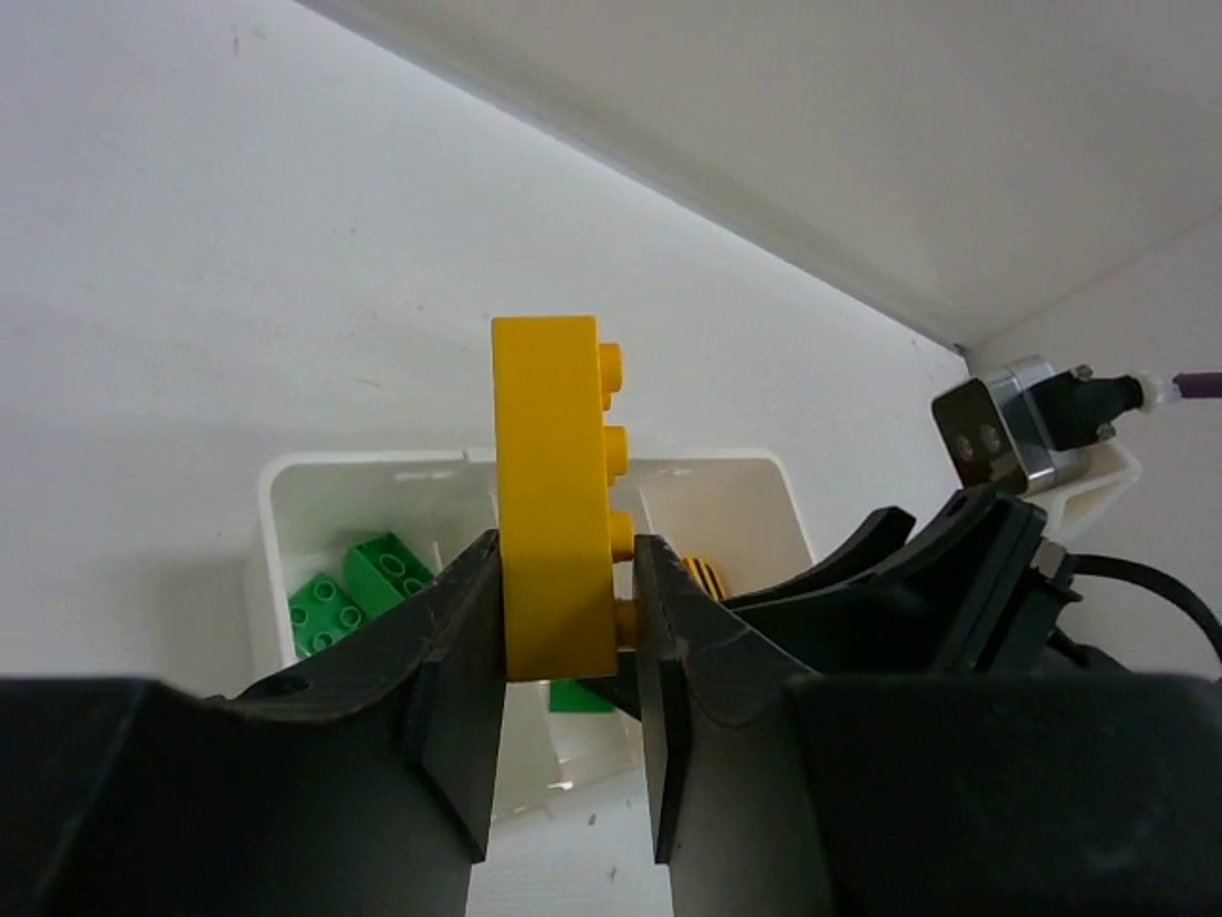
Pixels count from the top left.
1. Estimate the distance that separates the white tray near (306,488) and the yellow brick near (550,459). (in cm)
Approximately 18.3 cm.
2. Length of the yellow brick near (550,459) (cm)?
Approximately 6.2 cm.
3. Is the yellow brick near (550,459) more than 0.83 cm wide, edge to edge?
Yes.
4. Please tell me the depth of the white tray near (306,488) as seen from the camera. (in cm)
Approximately 27.9 cm.
